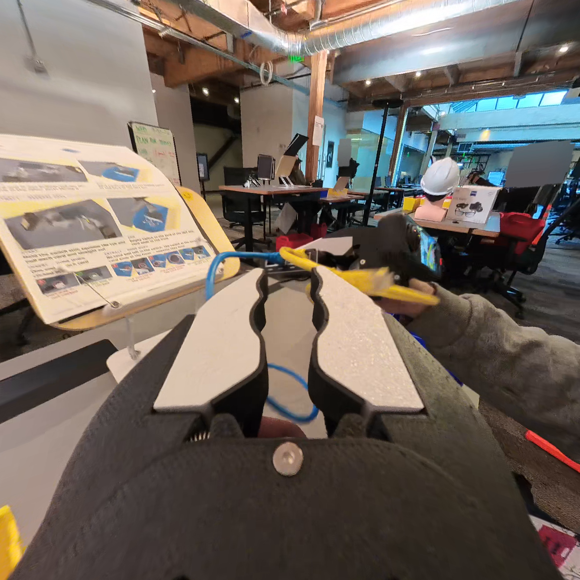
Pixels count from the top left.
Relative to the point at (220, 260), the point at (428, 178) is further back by 1.302 metres.
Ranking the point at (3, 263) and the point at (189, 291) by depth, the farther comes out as the point at (3, 263).
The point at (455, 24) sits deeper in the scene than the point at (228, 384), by 3.012 metres.
